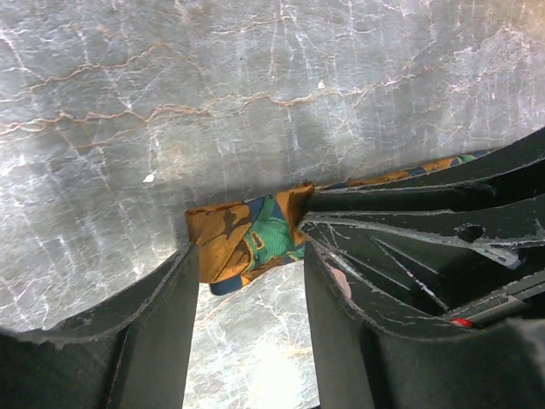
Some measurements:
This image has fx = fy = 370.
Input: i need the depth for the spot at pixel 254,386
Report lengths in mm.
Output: I'd say 223 mm.
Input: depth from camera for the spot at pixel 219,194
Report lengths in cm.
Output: 18.5 cm.
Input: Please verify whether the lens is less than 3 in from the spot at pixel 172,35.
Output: No
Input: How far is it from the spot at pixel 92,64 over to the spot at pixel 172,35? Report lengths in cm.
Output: I'd say 3.6 cm.
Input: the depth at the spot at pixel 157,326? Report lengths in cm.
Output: 8.0 cm, roughly.
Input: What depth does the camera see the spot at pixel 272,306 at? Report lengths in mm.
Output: 218 mm.
